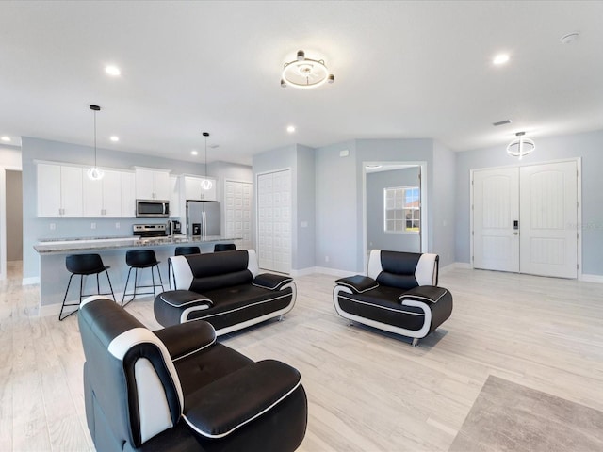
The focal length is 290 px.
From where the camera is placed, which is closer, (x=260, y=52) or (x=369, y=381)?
(x=369, y=381)

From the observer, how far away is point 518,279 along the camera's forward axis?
576cm

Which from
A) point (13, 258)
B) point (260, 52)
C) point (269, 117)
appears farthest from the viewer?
point (13, 258)

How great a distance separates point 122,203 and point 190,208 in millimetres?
1487

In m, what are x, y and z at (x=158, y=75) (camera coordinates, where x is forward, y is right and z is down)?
(3.14, -1.57, -1.65)

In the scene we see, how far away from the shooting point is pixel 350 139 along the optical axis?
231 inches

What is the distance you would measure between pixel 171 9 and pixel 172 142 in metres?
4.15

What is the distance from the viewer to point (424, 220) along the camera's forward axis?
5930mm

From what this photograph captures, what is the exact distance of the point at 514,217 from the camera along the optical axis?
20.7 feet

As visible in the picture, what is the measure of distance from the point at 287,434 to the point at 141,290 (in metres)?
4.40

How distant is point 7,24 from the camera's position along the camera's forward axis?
90.7 inches

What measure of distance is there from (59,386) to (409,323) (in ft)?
9.86

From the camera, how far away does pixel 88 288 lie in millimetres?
4203

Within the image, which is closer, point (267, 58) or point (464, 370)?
point (464, 370)

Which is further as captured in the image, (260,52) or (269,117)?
(269,117)

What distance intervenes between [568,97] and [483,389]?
13.3 ft

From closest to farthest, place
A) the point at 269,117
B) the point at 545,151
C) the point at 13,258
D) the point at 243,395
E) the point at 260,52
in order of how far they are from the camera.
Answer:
the point at 243,395, the point at 260,52, the point at 269,117, the point at 545,151, the point at 13,258

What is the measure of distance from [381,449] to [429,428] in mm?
368

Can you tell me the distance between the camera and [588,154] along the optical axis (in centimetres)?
543

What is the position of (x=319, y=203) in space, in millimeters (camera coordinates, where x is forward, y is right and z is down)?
(6543, 420, -506)

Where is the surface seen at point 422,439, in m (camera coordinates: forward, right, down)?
(1.68, 0.71, 1.25)

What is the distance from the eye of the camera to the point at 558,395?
2.08 metres

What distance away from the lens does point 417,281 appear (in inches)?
134
